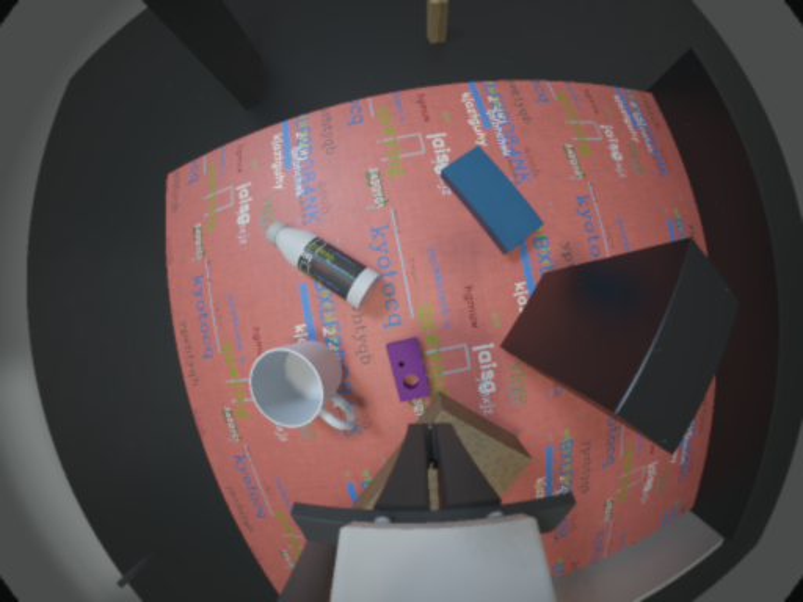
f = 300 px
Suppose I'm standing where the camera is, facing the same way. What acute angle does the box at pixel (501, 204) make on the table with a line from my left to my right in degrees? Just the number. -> 53
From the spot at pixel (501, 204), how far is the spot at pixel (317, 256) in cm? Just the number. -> 21
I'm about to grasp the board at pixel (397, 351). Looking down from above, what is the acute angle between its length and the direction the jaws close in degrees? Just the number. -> 76
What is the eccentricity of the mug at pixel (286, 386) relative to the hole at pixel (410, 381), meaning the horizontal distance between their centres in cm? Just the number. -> 12
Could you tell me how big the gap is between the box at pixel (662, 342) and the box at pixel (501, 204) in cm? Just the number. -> 5
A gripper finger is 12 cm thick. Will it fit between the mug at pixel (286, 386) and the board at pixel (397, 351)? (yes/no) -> No.
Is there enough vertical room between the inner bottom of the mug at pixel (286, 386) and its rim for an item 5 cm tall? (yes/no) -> Yes.
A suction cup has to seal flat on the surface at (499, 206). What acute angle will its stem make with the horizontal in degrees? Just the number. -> 90
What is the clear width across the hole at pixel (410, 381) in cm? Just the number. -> 2
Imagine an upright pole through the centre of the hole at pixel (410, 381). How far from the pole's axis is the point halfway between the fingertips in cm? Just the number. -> 4
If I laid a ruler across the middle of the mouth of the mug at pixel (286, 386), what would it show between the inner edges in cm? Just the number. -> 8
